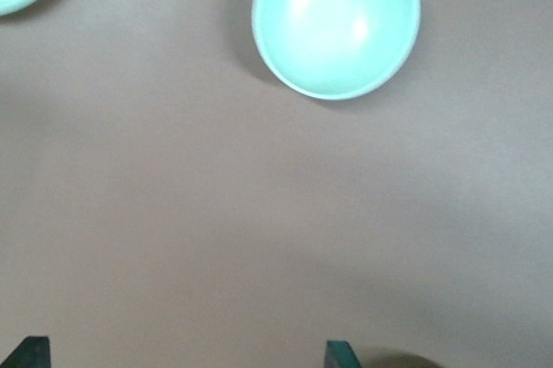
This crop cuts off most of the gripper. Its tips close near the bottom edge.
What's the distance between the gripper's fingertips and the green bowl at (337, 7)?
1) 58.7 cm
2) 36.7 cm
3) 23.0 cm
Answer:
2
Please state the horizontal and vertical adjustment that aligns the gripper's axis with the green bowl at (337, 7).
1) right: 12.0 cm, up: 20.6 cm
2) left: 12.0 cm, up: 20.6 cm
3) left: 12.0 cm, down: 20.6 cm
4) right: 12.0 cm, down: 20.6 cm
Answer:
1
